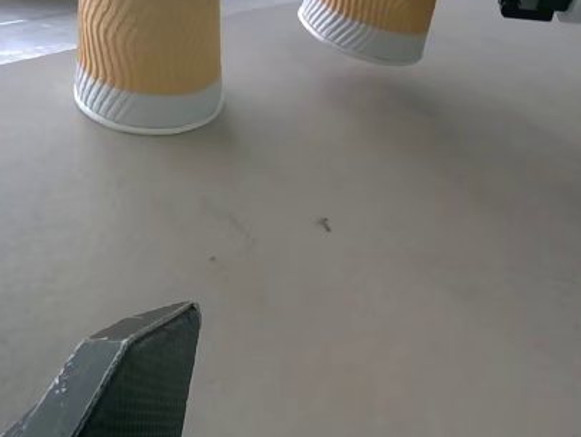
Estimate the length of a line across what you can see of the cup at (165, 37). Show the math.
Actual size ≈ 5.7 cm
Edge pixels: (79, 37), (219, 37)
Size in the image = 219 - 79 = 140 px
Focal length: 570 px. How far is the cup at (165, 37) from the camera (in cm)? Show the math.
Depth = focal length × actual size / size in the image = 570 × 5.7 / 140 = 23.2 cm
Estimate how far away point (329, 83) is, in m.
0.325
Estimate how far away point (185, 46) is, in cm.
23.1
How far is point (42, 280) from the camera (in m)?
0.188
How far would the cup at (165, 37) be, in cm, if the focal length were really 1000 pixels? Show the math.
Depth = focal length × actual size / size in the image = 1000 × 5.7 / 140 = 40.7 cm
